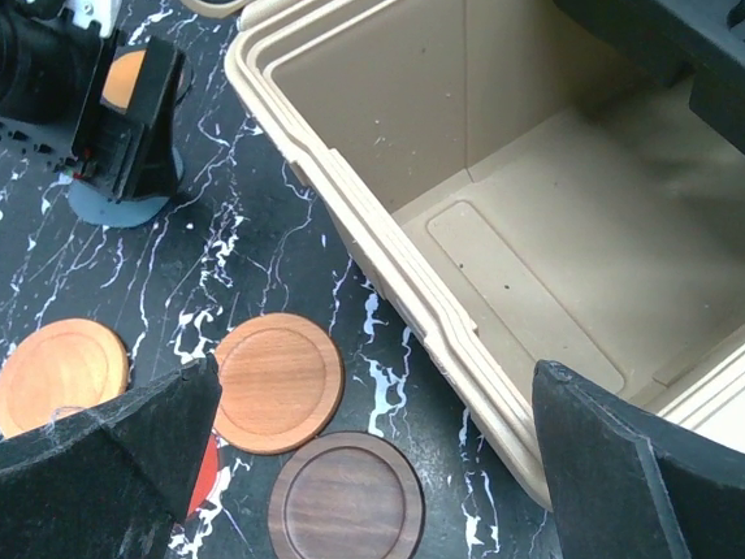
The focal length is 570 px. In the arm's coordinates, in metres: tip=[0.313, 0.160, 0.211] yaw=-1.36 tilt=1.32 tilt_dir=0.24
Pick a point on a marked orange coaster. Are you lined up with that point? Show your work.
Marked orange coaster: pixel (282, 372)
Spot straight below the gripper: (427, 480)
Gap right in the picture ~ -0.088 m
Gap up in the picture ~ 0.067 m
Picture right, in the arm's axes = (cos(yaw), sin(yaw)) = (cos(-1.36), sin(-1.36)) = (0.209, -0.978)
Picture up, in the arm's axes = (-sin(yaw), cos(yaw)) = (0.978, 0.209)
Move = gap right * picture right + gap up * picture up = -0.088 * (0.209, -0.978) + 0.067 * (0.978, 0.209) = (0.047, 0.100) m
Target = tip + move = (0.313, 0.160) + (0.047, 0.100) = (0.360, 0.260) m
Length of the move = sqrt(0.047**2 + 0.100**2) = 0.110 m
Lined up (within 0.02 m)? 0.110 >= 0.02, so no
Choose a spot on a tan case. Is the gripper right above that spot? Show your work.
Tan case: pixel (566, 229)
Spot straight below the gripper: (427, 480)
Gap right in the picture ~ 0.099 m
Gap up in the picture ~ 0.158 m
Picture right, in the arm's axes = (cos(yaw), sin(yaw)) = (cos(-1.36), sin(-1.36)) = (0.209, -0.978)
Picture up, in the arm's axes = (-sin(yaw), cos(yaw)) = (0.978, 0.209)
Move = gap right * picture right + gap up * picture up = 0.099 * (0.209, -0.978) + 0.158 * (0.978, 0.209) = (0.175, -0.064) m
Target = tip + move = (0.313, 0.160) + (0.175, -0.064) = (0.488, 0.096) m
Length of the move = sqrt(0.175**2 + (-0.064)**2) = 0.186 m
Lined up (within 0.02 m)? 0.186 >= 0.02, so no
